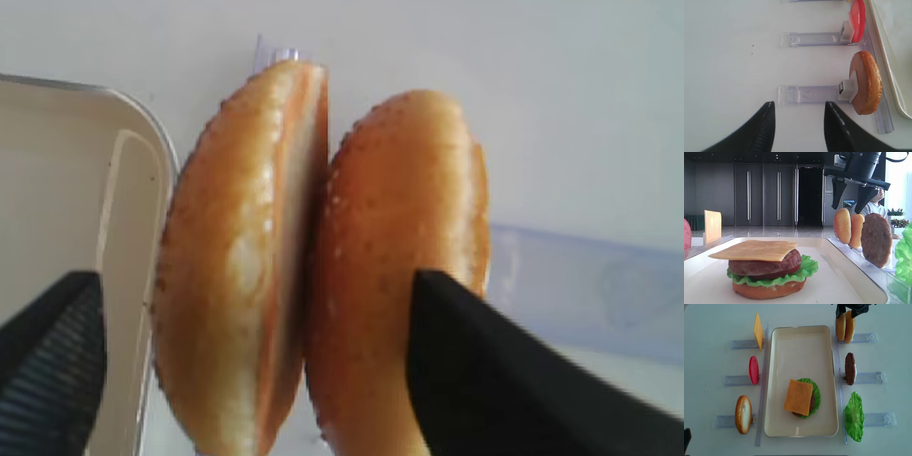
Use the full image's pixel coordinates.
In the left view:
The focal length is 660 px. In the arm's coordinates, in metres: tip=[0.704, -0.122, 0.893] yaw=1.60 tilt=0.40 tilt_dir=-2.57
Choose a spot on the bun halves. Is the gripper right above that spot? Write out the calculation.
Bun halves: pixel (322, 279)
Going straight down, the gripper lands at: (258, 311)
Error right in the picture ≈ 0.010 m
Error up in the picture ≈ 0.003 m
Picture right, in the arm's axes = (cos(yaw), sin(yaw)) = (cos(1.60), sin(1.60)) = (-0.029, 1.000)
Picture up, in the arm's axes = (-sin(yaw), cos(yaw)) = (-1.000, -0.029)
Move = error right * picture right + error up * picture up = 0.010 * (-0.029, 1.000) + 0.003 * (-1.000, -0.029) = (-0.003, 0.010) m
Goal = tip + move = (0.704, -0.122) + (-0.003, 0.010) = (0.701, -0.112) m
Distance to move = sqrt((-0.003)^2 + 0.010^2) = 0.010 m
Lined up (within 0.02 m)? 0.010 < 0.02, so yes
